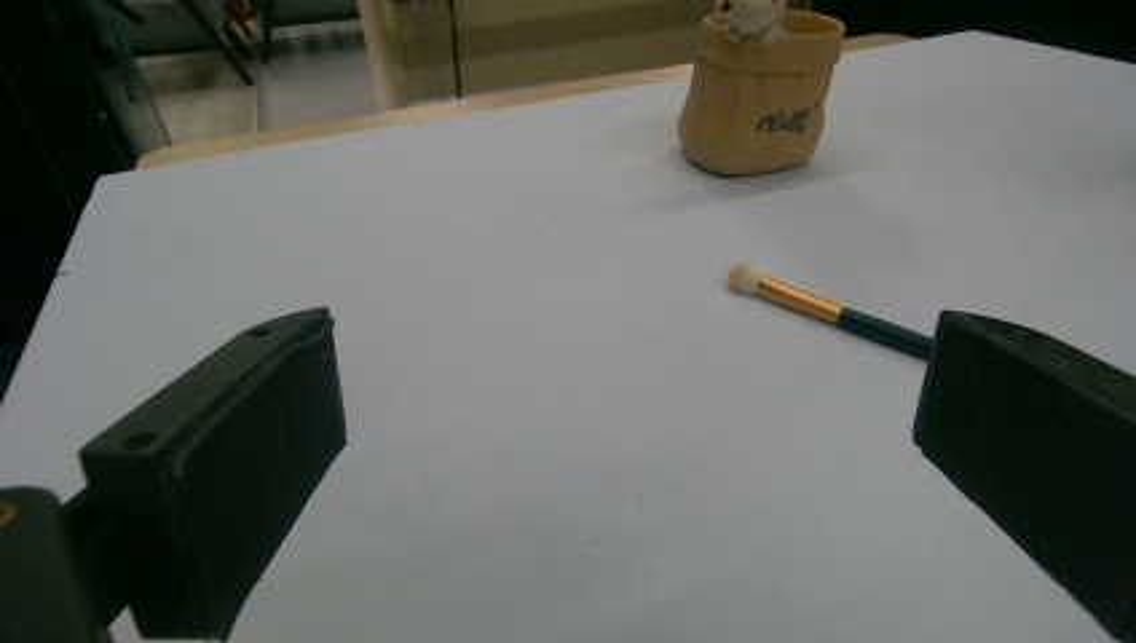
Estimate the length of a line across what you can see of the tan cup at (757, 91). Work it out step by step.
True span ≈ 7.5 cm
Edges: (692, 76), (822, 106)
Span in the image = √((822 - 692)² + (106 - 76)²) = 133 px
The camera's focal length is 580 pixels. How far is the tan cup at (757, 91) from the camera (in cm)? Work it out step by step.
Depth = focal length × true span / span in the image = 580 × 7.5 / 133 = 32.7 cm
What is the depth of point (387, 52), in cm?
151.4
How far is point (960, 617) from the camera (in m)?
0.144
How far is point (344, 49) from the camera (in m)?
3.376
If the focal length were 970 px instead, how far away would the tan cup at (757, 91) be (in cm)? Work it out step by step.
Depth = focal length × true span / span in the image = 970 × 7.5 / 133 = 54.7 cm
